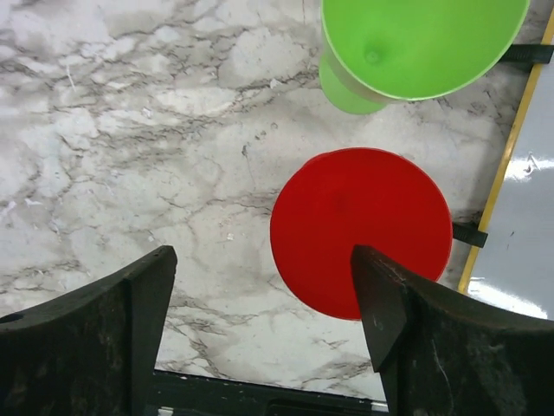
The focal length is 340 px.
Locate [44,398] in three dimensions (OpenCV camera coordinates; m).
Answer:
(-0.046, 0.037, 0.066)

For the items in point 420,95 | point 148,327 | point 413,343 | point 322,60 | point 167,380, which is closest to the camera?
point 413,343

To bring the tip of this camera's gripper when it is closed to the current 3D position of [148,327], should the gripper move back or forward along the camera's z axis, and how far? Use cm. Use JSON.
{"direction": "back", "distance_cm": 3.3}

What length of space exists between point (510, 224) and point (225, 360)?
0.302 meters

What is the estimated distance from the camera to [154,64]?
12.13 inches

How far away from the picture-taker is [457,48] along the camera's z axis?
16.3 cm

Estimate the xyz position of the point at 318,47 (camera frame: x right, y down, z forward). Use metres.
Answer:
(0.034, -0.141, 0.294)

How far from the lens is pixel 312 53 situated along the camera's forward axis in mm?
296

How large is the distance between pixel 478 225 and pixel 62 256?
1.330 feet

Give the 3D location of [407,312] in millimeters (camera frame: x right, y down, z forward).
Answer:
(34, 27, 89)

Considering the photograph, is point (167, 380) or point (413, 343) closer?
point (413, 343)

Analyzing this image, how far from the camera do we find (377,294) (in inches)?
4.49

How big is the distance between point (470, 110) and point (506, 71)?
41 millimetres

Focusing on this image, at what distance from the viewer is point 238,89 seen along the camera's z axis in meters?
0.307

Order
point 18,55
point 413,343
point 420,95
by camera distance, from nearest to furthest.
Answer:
point 413,343 → point 420,95 → point 18,55

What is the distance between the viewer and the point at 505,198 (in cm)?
27.7

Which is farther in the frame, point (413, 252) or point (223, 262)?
point (223, 262)

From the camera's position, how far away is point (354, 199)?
15.7 cm

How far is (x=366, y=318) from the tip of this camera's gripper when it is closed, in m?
0.051

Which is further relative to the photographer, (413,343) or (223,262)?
(223,262)

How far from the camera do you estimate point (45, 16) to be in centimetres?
30.8

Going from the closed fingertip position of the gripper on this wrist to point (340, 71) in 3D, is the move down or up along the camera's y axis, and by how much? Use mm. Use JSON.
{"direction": "up", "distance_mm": 85}

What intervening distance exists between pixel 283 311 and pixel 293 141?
17.0 cm

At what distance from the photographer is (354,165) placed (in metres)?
0.152

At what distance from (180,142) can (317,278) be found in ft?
0.708

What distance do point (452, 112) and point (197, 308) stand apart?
30.7 cm

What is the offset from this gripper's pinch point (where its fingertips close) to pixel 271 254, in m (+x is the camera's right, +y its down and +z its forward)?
(0.000, 0.026, 0.187)
